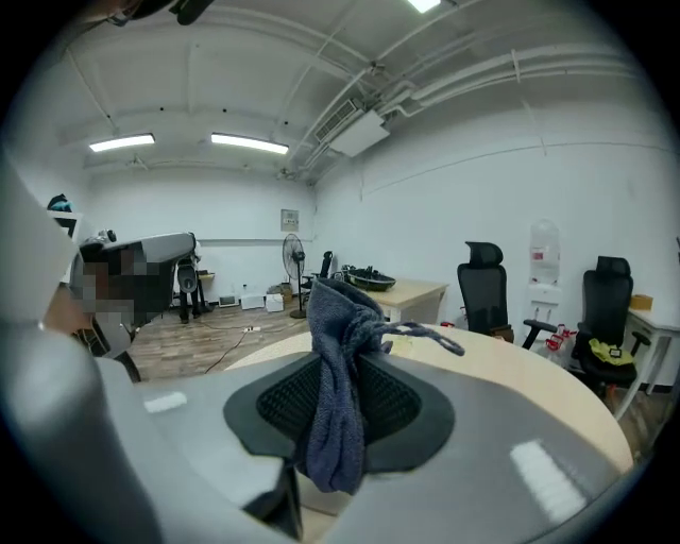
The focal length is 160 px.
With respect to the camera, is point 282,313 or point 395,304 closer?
point 395,304

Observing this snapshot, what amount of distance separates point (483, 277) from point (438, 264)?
101.2 cm

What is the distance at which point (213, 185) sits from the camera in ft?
8.812

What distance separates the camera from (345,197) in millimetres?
3150

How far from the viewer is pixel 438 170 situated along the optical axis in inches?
63.84

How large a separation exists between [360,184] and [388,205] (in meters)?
0.829

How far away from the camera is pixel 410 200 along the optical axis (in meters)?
2.015

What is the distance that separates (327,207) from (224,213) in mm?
2375

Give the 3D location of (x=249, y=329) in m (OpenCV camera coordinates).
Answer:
(-1.406, 0.899, 2.182)

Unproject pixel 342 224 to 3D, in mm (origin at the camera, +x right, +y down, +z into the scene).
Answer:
(40, -991, 3310)

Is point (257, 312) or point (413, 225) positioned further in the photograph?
point (257, 312)

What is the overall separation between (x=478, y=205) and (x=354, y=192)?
2.169 m

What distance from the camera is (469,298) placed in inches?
31.30

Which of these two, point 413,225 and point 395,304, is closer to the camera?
point 395,304

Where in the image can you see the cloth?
(338, 360)

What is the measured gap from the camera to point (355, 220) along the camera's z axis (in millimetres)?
2974

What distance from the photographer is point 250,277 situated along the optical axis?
350.1cm

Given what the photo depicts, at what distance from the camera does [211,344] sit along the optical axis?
5.334ft
